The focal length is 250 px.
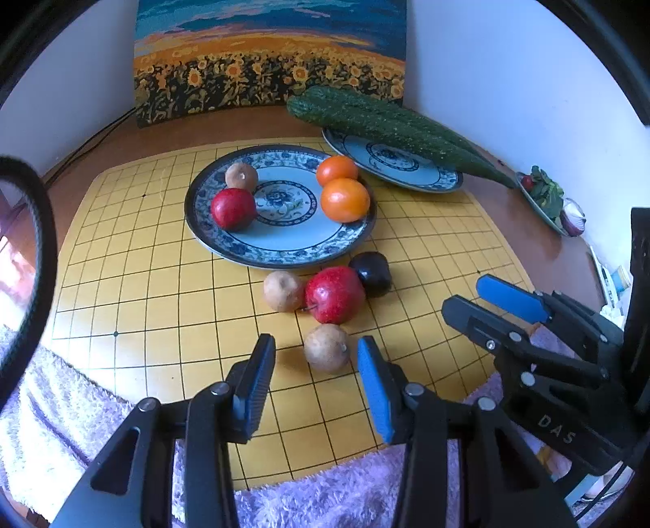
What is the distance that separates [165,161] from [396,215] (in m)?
0.245

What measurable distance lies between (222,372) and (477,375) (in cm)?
16.3

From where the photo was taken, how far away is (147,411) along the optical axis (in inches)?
2.28

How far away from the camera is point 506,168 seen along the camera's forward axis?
15.22 inches

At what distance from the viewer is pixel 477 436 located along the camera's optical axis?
0.166 feet

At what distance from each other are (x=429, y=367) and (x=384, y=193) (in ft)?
0.532

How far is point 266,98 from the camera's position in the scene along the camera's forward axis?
12.67 inches

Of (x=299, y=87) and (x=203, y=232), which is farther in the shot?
(x=299, y=87)

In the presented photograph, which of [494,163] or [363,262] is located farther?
[494,163]

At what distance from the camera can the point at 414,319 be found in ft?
0.501

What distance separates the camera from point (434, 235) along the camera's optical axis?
0.662 feet

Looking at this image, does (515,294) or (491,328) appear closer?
(491,328)

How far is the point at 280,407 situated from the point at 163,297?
0.097m

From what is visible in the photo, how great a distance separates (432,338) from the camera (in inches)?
5.77

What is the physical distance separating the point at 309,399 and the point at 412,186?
193 mm

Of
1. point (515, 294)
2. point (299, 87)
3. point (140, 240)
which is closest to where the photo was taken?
point (515, 294)

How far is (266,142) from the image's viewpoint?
24.8cm

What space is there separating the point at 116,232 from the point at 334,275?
182mm

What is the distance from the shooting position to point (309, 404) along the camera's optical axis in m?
0.117

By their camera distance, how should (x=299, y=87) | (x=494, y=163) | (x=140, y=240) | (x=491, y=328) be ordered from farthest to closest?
(x=494, y=163) > (x=299, y=87) > (x=140, y=240) > (x=491, y=328)

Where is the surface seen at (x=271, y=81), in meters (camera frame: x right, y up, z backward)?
(-0.069, 0.315, -0.304)

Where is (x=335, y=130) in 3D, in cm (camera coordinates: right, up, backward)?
(2.3, 16.1, -23.9)

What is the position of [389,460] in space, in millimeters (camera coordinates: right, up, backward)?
(36, -88, -92)
